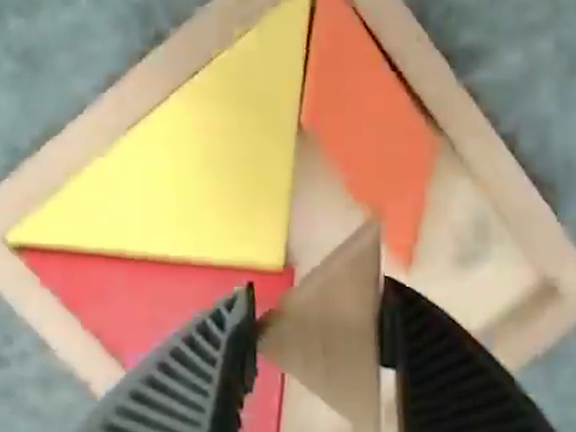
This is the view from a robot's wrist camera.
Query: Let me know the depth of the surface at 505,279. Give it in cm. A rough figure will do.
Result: 16 centimetres.
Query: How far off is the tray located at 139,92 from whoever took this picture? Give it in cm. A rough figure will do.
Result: 14 centimetres.
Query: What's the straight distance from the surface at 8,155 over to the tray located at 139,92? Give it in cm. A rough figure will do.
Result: 4 centimetres.
